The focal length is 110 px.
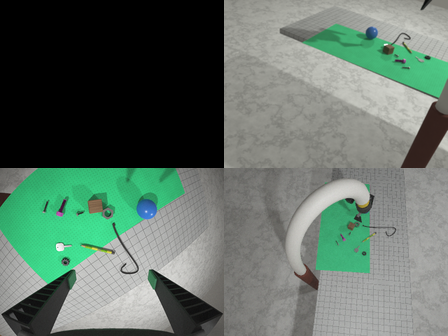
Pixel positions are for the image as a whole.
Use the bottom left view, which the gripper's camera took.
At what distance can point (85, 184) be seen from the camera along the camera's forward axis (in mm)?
285

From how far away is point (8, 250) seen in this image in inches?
11.15

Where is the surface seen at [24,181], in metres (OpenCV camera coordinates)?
(-0.266, -0.216, 0.222)

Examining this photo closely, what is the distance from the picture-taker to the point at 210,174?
4.092ft

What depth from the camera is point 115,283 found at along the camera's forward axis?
1.489 feet

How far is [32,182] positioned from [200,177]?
91.48 inches

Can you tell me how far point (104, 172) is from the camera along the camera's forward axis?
28.3cm

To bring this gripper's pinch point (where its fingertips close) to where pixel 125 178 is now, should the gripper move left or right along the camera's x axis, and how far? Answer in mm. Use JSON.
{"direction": "right", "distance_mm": 44}

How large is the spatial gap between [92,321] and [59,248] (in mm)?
1975

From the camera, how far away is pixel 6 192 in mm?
728

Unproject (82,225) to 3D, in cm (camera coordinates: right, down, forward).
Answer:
(-9.0, -8.1, 33.3)

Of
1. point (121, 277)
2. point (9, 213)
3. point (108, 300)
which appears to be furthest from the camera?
point (108, 300)

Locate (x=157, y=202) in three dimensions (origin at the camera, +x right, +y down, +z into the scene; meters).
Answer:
(0.168, -0.182, 0.364)

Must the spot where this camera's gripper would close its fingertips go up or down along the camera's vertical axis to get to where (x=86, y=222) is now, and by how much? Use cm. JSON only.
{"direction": "up", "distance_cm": 11.6}

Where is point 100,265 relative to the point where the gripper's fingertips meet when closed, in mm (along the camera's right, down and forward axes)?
(-42, 23, 278)

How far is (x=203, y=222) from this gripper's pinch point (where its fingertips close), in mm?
648

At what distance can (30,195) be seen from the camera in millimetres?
249

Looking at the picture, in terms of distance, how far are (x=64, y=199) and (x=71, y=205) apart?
0.031 meters

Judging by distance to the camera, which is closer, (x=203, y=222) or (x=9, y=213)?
(x=9, y=213)

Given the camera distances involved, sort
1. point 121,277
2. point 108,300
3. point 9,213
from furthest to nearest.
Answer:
point 108,300, point 121,277, point 9,213

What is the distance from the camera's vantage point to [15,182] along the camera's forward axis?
729 mm

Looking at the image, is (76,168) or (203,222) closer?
(76,168)

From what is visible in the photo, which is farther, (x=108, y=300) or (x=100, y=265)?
(x=108, y=300)

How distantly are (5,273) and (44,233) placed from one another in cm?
25.9

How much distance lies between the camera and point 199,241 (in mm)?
1762

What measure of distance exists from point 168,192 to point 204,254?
100.03 inches

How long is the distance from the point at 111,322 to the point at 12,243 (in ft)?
7.364
